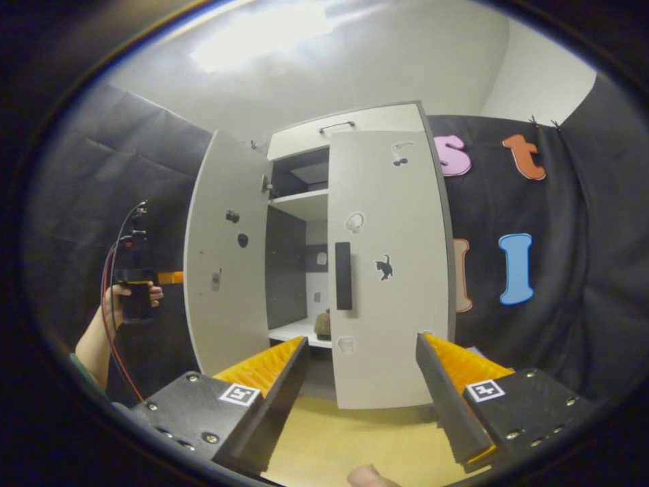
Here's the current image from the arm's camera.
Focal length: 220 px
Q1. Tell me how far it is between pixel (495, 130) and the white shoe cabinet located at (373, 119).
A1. 0.644 meters

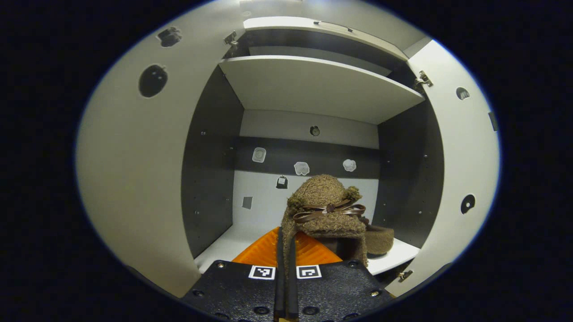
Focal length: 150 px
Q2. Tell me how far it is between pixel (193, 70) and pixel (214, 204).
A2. 0.296 meters

